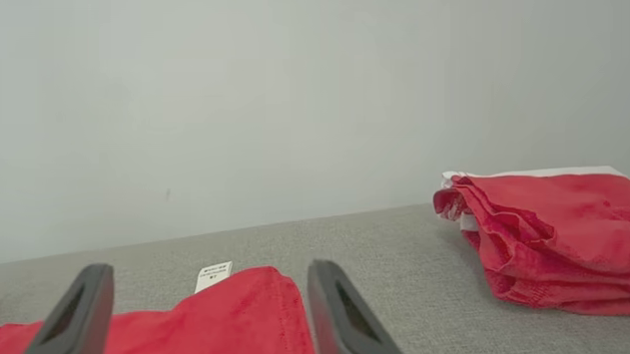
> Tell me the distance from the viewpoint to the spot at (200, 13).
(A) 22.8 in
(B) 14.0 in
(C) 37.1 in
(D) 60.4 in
A
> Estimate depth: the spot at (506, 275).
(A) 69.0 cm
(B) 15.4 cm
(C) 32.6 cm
C
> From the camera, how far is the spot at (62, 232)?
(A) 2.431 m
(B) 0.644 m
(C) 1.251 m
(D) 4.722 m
B
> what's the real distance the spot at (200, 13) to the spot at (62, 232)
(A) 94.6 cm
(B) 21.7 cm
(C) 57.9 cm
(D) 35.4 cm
D
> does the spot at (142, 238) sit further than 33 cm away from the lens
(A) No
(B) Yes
B
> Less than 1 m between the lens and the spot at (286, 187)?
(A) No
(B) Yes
B
